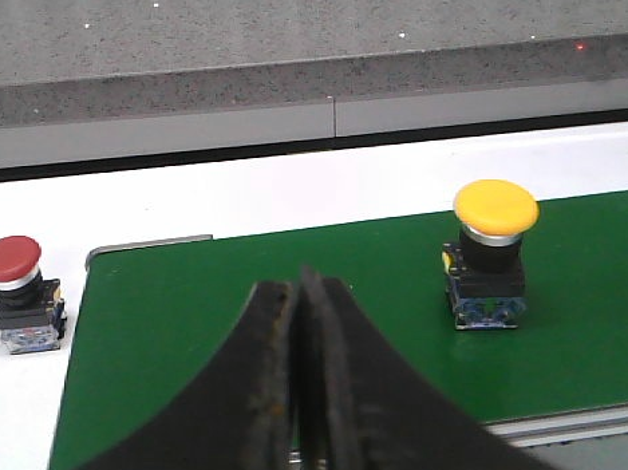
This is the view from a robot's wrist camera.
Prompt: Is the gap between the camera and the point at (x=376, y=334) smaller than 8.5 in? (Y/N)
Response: Y

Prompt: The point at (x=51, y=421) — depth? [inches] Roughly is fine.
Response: The depth is 16 in.

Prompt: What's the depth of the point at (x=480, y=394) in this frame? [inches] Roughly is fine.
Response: I'd say 13 in.

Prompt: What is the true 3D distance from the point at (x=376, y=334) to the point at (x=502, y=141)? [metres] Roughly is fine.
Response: roughly 0.55 m

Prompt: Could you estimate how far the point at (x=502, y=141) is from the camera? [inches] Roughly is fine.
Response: The camera is 24 in from the point at (x=502, y=141).

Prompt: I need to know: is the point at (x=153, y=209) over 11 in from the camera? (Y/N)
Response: Y

